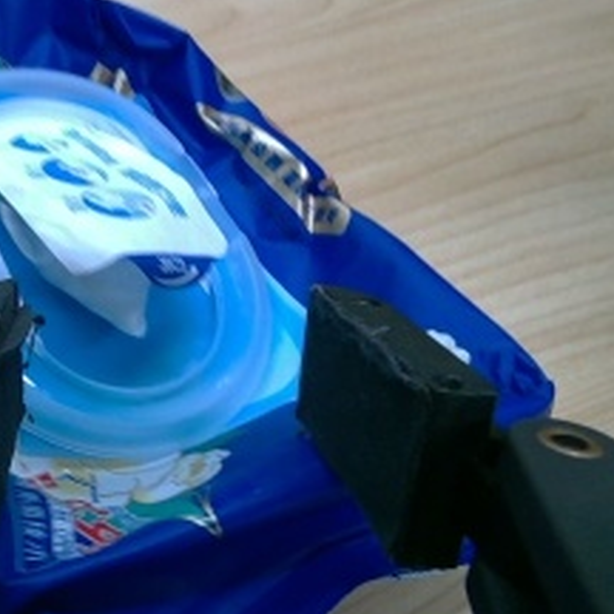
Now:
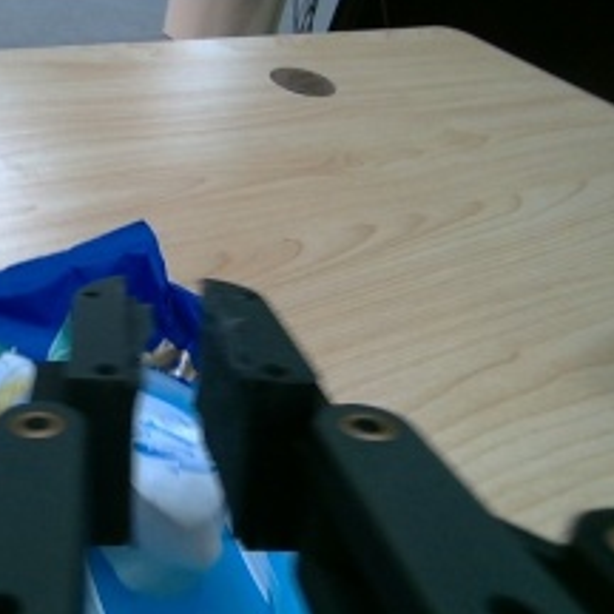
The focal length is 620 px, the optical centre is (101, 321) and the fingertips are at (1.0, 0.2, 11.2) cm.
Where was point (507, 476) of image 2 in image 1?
[536, 242]
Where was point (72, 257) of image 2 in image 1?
out of view
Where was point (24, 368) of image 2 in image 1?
out of view
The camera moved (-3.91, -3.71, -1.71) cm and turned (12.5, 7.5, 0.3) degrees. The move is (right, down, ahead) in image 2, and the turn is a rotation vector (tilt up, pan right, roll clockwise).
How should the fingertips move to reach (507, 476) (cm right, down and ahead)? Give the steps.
Same point in image 1: (536, 242)
Lens distortion: small
With the camera's turn undone = (536, 242) rotated by (-12.5, -7.5, -0.3) degrees = (423, 377)
Disparity in y = 377 - 476 = -99 px
Pixels from centre = 377 - 321 = 56 px
Depth = (focal length · move down - pixels from centre · move ahead) / disparity = (620 · (-3.71) - 56 · (-1.71)) / (-99) = (-2300.2 - (-95.76)) / (-99) = -2204.44 / (-99) = 22.3 cm
Right of the camera ≈ 14.8 cm
Down from the camera ≈ 5.6 cm
Offset = (right, down, depth) - fingertips = (14.8, 5.6, 22.3) - (1.0, 0.2, 11.2) = (13.8, 5.4, 11.1) cm
Between the fingers? no
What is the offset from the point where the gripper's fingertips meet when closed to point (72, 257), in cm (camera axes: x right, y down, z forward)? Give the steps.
Same point in image 1: out of view, so can't triangulate
Depth by eye ≈ 21.7 cm
Right of the camera = (x - centre x) · depth / focal length = (72 - 101) · 21.7 / 620 = -1.0 cm
Down from the camera = (y - centre y) · depth / focal length = (257 - 321) · 21.7 / 620 = -2.2 cm
Offset = (right, down, depth) - fingertips = (-1.0, -2.2, 21.7) - (1.0, 0.2, 11.2) = (-2.0, -2.4, 10.5) cm
Between the fingers? no
